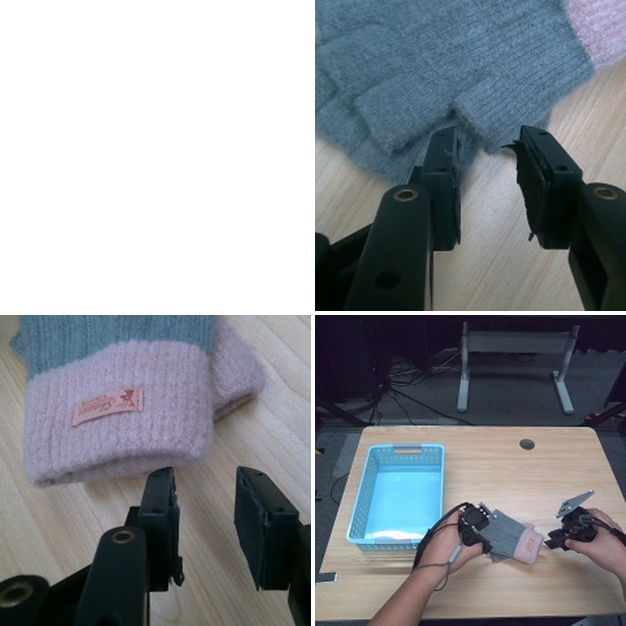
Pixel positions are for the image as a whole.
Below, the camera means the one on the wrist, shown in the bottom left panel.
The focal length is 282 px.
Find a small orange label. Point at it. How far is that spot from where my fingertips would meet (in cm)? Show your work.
Where the fingertips would meet: pixel (203, 491), depth ~ 11.2 cm
Small orange label: pixel (108, 407), depth ~ 10.8 cm
Ahead = object depth - fingertip depth = 10.8 - 11.2 = -0.4 cm
Right of the fingertips ~ -3.7 cm
Down from the fingertips ~ -3.3 cm
Distance = sqrt(ahead**2 + right**2 + down**2) = sqrt((-0.4)**2 + (-3.7)**2 + (-3.3)**2) = 5.0 cm
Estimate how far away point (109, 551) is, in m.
0.064
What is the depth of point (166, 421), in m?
0.105
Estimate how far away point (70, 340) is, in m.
0.130
